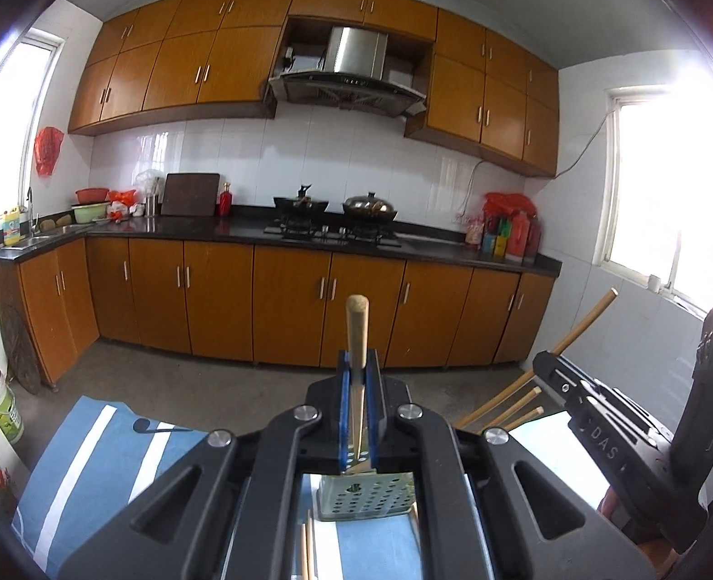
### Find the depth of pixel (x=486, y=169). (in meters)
1.877 m.

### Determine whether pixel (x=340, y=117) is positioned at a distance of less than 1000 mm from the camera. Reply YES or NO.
NO.

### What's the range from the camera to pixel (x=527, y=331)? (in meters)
1.734 m.

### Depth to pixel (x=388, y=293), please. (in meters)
1.464 m.

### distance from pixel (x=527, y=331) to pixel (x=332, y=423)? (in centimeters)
208.9 cm.

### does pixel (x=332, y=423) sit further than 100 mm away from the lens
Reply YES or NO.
NO.

